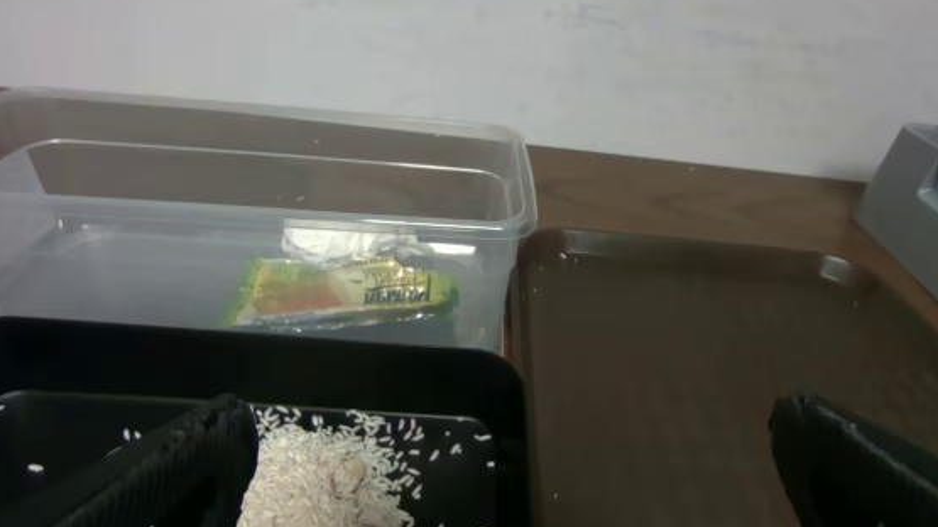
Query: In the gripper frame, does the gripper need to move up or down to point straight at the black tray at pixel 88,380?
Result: down
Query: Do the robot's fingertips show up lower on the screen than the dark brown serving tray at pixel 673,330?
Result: yes
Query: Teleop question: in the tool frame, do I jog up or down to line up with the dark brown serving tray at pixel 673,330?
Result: down
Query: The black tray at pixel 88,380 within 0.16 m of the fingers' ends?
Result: no
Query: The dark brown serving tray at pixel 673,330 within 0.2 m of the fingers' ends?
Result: no
